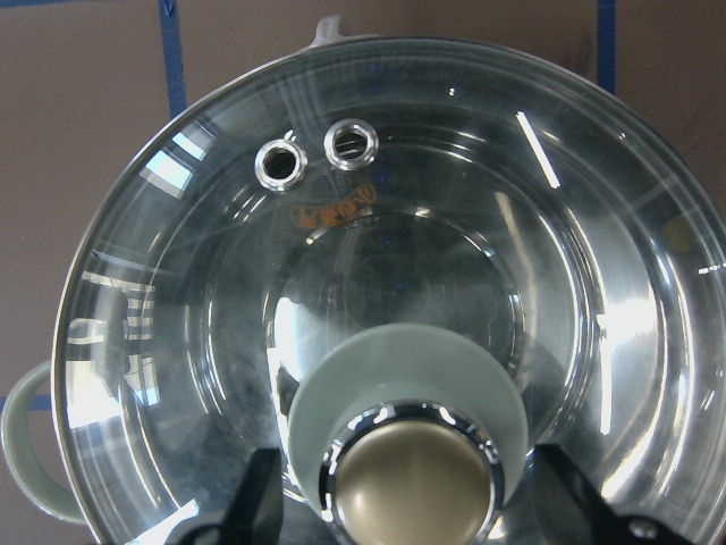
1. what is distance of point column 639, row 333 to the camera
around 0.206 metres
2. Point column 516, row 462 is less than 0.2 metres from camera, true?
yes
